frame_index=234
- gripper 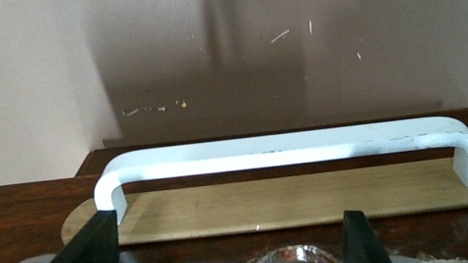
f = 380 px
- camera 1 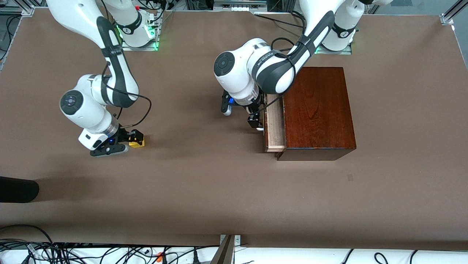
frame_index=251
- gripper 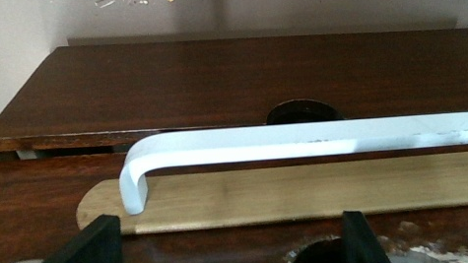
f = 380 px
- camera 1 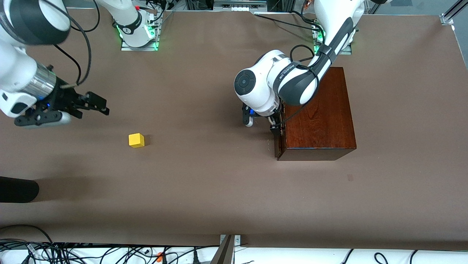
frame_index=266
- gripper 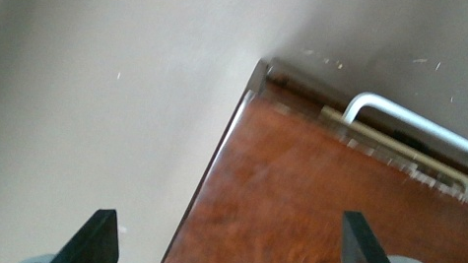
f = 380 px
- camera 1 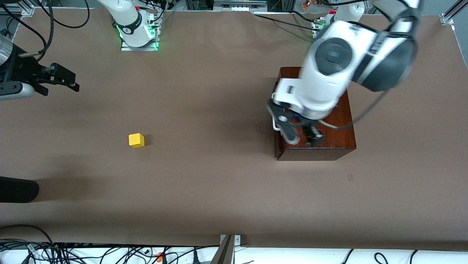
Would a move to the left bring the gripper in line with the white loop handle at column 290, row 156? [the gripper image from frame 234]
no
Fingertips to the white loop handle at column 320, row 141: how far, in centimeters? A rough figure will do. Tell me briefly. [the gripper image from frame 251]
It's 6 cm.
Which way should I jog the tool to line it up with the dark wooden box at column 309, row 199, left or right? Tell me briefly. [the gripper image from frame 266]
My answer: right.
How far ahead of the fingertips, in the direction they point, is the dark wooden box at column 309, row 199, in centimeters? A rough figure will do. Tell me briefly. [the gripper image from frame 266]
Roughly 13 cm ahead of the tips.
